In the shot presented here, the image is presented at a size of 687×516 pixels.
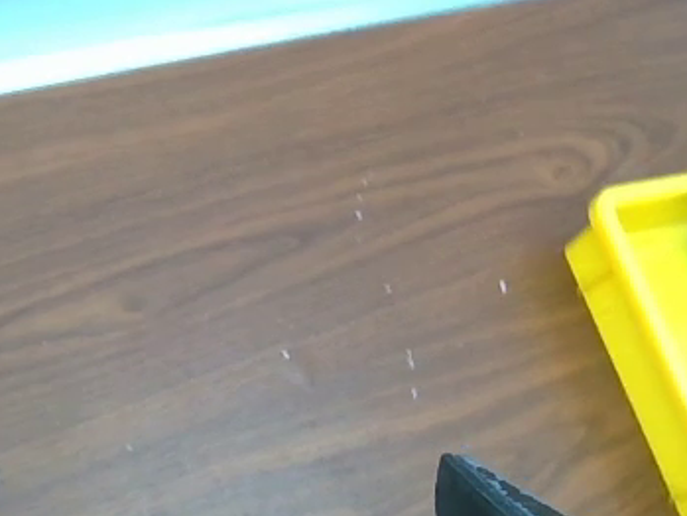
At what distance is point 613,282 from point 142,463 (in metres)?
0.32

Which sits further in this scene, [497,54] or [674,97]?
[674,97]

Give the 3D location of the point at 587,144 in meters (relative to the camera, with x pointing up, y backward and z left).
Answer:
(0.085, -0.630, -0.186)

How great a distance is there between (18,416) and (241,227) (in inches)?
7.15

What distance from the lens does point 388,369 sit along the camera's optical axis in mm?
486

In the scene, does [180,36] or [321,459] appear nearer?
[321,459]

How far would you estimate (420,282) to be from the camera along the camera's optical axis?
0.52 m

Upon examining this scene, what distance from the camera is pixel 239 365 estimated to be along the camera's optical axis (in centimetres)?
45.3

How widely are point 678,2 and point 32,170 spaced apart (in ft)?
1.93

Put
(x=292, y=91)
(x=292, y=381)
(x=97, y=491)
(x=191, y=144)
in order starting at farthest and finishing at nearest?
1. (x=292, y=91)
2. (x=191, y=144)
3. (x=292, y=381)
4. (x=97, y=491)

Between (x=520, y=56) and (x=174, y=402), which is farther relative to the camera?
(x=520, y=56)

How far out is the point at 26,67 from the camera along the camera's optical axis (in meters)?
0.49

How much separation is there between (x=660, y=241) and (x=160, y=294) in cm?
38.1

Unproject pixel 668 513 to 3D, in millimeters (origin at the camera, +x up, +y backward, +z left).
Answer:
(-167, -511, -212)

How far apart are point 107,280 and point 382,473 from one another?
0.20 m

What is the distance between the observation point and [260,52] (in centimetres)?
56.2

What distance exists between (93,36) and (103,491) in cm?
30.3

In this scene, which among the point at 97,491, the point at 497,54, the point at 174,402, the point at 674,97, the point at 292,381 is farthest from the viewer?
the point at 674,97

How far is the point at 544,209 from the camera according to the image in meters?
0.59

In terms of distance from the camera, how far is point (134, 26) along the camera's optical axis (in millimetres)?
528

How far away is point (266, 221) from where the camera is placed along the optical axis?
502 millimetres

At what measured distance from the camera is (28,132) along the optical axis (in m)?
0.47

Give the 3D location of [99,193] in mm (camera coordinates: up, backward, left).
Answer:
(40, -470, 152)
